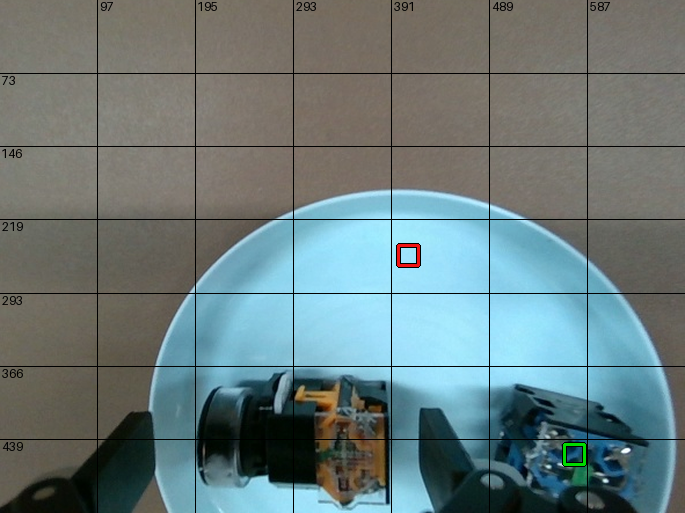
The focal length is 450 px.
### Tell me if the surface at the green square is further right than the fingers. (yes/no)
Yes.

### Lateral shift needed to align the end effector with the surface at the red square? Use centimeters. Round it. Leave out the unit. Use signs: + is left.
-4

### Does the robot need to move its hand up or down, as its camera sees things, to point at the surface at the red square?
up

